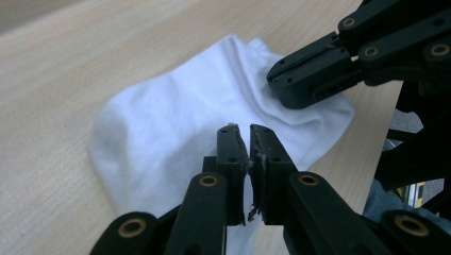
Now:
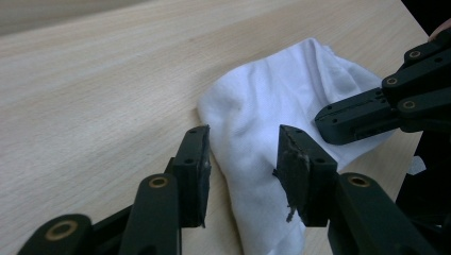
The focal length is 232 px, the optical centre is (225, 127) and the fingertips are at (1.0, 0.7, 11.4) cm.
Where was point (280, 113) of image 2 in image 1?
[195, 141]
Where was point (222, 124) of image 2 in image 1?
[119, 170]
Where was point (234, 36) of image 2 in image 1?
[142, 48]
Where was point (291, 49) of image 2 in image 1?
[208, 53]
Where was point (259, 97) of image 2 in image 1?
[159, 123]
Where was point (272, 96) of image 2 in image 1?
[181, 118]
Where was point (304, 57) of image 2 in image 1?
[228, 60]
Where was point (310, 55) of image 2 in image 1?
[233, 57]
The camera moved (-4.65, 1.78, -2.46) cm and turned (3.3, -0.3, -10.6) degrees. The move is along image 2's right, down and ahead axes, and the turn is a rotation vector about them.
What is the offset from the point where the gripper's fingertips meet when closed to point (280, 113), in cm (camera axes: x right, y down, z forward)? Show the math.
Same point in image 1: (195, 141)
Lens distortion: small
Without the rotation = (195, 141) rotated by (-3.3, 0.3, 10.6) degrees = (193, 149)
Disparity in x = 193 − 280 = -87 px
Pixels from centre = 193 − 225 = -32 px
Depth = (focal length × move right − pixels from centre × move ahead) ÷ disparity = (232 × (-4.65) − (-32) × (-2.46)) ÷ (-87) = (-1078.8 − 78.72) ÷ (-87) = -1157.52 ÷ (-87) = 13.3 cm
Right of the camera = (x − centre x) × depth ÷ focal length = (280 − 225) × 13.3 ÷ 232 = 3.2 cm
Down from the camera = (y − centre y) × depth ÷ focal length = (113 − 127) × 13.3 ÷ 232 = -0.8 cm
Offset = (right, down, depth) − fingertips = (3.2, -0.8, 13.3) − (1.0, 0.7, 11.4) = (2.2, -1.5, 1.9) cm
Is that point where the fingertips would close? no
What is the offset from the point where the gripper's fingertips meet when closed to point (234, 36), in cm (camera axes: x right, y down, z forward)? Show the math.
Same point in image 1: (142, 48)
Lens distortion: small
Without the rotation = (142, 48) rotated by (-3.3, 0.3, 10.6) degrees = (159, 49)
Disparity in x = 159 − 234 = -75 px
Pixels from centre = 159 − 225 = -66 px
Depth = (focal length × move right − pixels from centre × move ahead) ÷ disparity = (232 × (-4.65) − (-66) × (-2.46)) ÷ (-75) = (-1078.8 − 162.36) ÷ (-75) = -1241.16 ÷ (-75) = 16.5 cm
Right of the camera = (x − centre x) × depth ÷ focal length = (234 − 225) × 16.5 ÷ 232 = 0.6 cm
Down from the camera = (y − centre y) × depth ÷ focal length = (36 − 127) × 16.5 ÷ 232 = -6.5 cm
Offset = (right, down, depth) − fingertips = (0.6, -6.5, 16.5) − (1.0, 0.7, 11.4) = (-0.4, -7.2, 5.1) cm
Is that point where the fingertips would close? no
